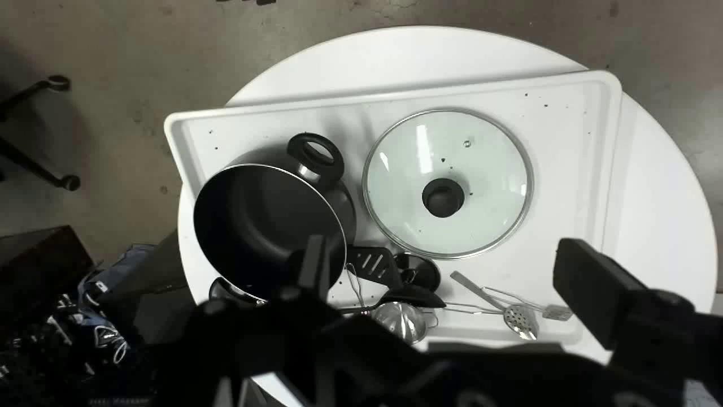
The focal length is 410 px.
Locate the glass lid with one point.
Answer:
(448, 183)

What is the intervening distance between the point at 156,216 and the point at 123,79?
0.558 meters

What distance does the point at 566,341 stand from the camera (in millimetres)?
709

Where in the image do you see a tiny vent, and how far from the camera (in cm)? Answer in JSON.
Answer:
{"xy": [467, 143], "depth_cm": 59.1}

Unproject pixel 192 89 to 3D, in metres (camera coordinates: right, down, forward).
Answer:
(-0.575, -0.390, 1.405)

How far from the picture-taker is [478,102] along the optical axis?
1.840 ft

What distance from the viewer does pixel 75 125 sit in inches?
61.98

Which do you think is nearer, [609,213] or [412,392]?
[412,392]

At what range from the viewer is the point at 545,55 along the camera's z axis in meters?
0.522

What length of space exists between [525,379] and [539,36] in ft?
4.001

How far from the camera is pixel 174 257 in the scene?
1.371 meters

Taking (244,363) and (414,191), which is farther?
(414,191)

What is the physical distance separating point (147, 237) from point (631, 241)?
5.810ft

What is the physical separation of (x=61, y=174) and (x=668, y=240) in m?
2.018

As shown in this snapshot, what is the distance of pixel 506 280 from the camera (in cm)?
68.5

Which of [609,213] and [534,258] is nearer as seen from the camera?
[609,213]

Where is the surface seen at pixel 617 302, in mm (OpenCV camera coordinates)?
(77, 29, 125)

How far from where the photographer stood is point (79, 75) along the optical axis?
4.823 ft

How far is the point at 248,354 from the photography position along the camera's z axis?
110mm
